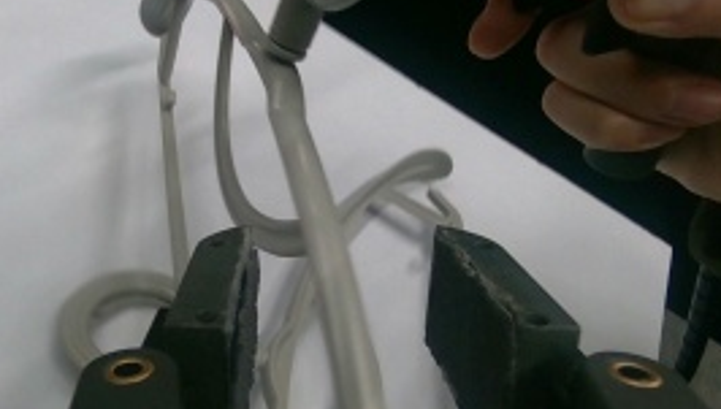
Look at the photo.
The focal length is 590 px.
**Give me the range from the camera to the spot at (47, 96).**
Its depth is about 32.3 centimeters.

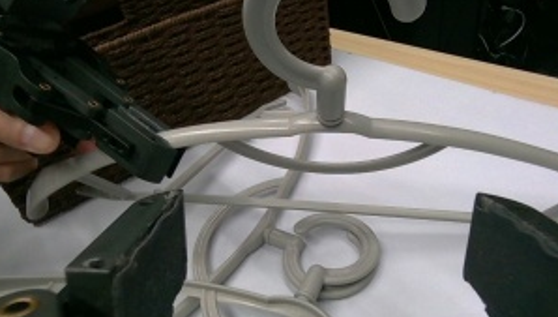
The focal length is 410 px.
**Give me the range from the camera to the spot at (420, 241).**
Its depth is about 28.2 centimeters.

